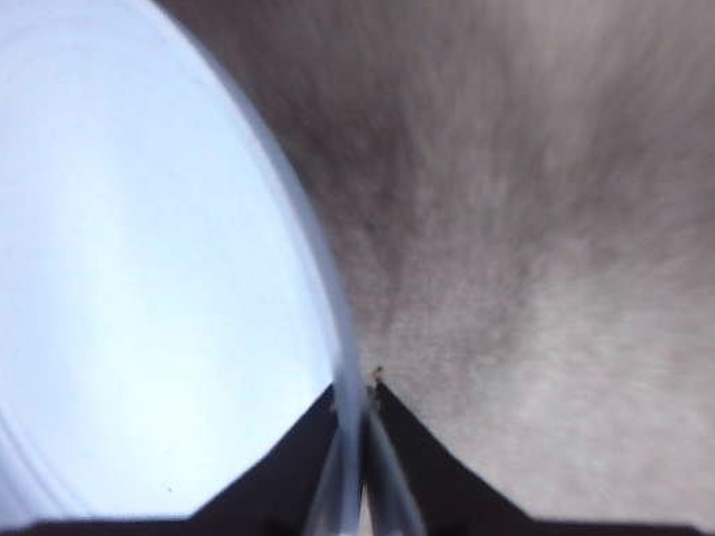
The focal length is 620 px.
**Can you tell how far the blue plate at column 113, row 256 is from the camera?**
18.4 centimeters

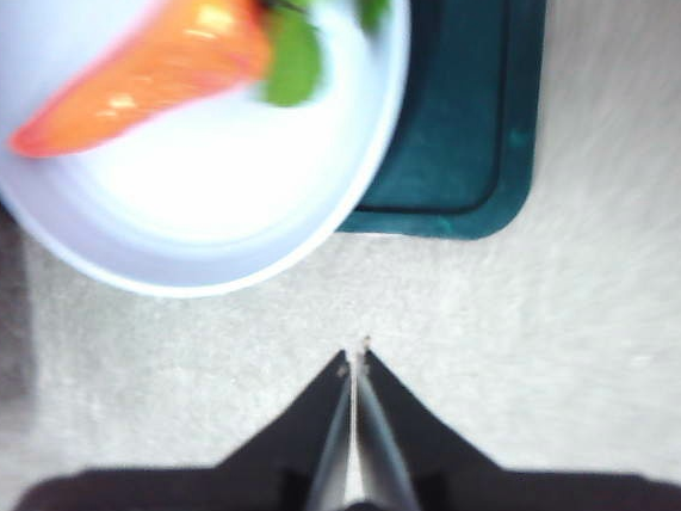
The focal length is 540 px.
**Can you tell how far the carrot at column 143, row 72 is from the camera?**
19.2 centimeters

